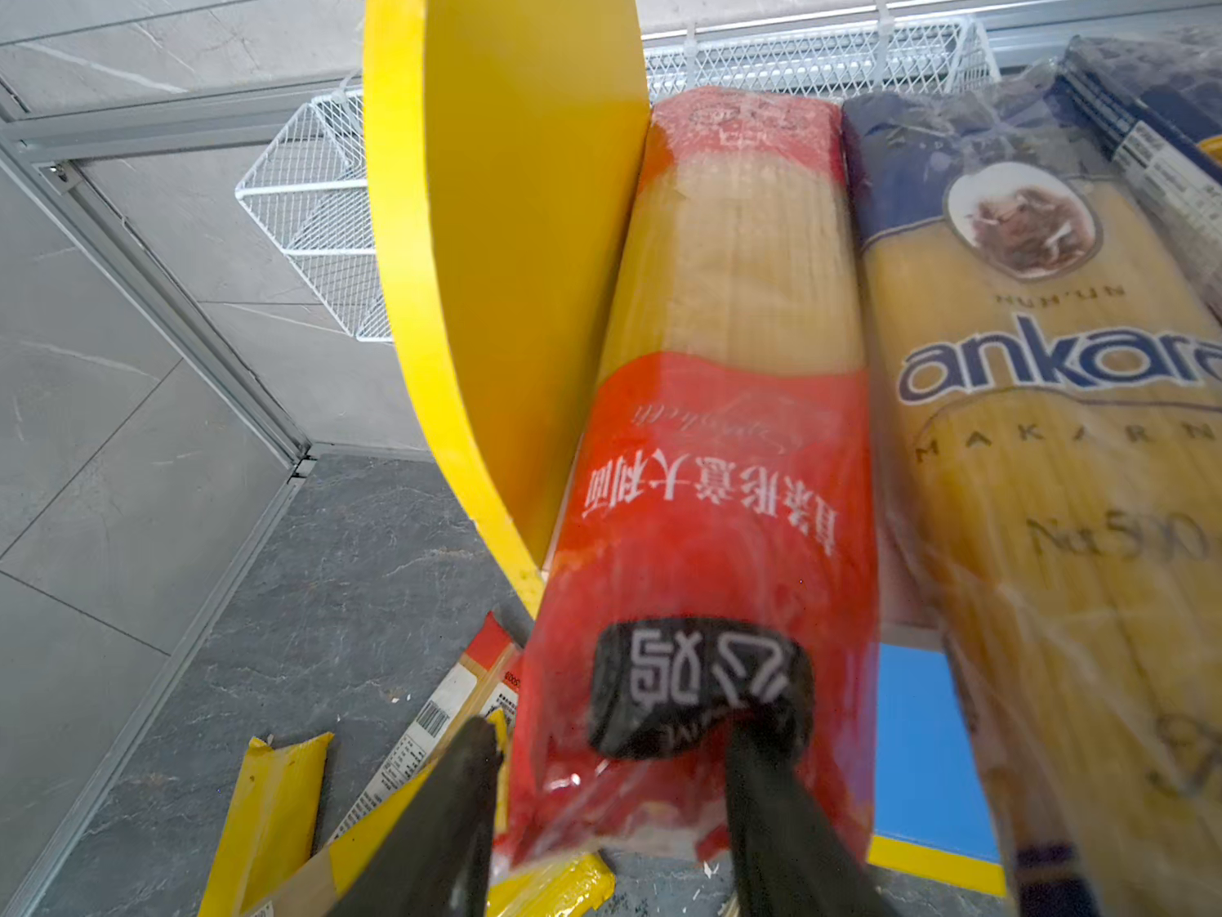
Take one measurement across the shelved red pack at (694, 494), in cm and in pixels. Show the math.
Actual size ≈ 21.0 cm
Endpoints: (687, 857), (702, 87)
Apparent size = √((702 − 687)² + (857 − 87)²) = 770 px
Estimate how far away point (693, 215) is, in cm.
15.7
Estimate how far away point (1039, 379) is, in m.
0.126
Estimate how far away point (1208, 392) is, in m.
0.117
